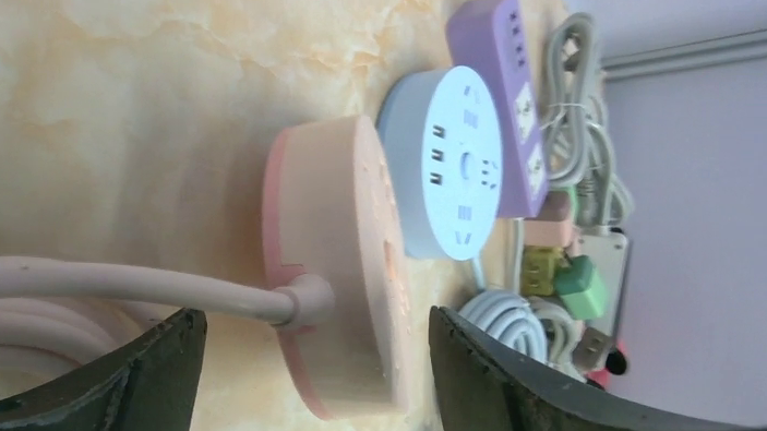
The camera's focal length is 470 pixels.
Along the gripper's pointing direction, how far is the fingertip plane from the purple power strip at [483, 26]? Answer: Approximately 8.2 in.
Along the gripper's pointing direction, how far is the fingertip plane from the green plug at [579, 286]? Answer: Approximately 6.3 in.
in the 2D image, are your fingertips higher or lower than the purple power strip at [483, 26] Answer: Lower.
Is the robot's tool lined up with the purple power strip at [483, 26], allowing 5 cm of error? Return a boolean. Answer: False
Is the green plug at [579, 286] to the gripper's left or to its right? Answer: Right.
